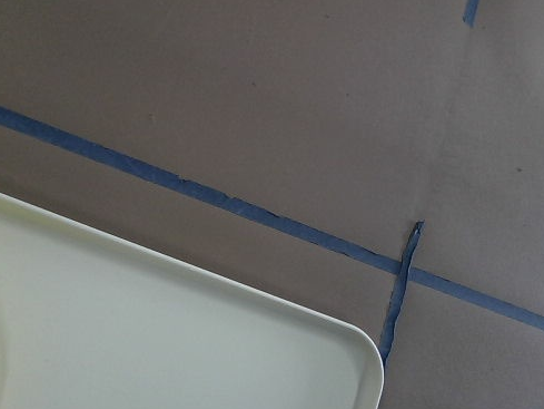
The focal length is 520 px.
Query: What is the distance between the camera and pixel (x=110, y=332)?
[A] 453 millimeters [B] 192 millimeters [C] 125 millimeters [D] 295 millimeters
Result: D
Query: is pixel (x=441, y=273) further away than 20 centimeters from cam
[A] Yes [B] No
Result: A
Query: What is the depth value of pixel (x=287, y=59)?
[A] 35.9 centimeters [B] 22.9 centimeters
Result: A
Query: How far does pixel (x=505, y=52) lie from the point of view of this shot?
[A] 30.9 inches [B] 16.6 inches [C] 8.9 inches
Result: B
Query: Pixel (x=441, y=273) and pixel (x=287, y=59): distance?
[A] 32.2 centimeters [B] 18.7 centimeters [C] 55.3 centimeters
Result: B
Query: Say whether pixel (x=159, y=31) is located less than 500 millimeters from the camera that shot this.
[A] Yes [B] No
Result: A
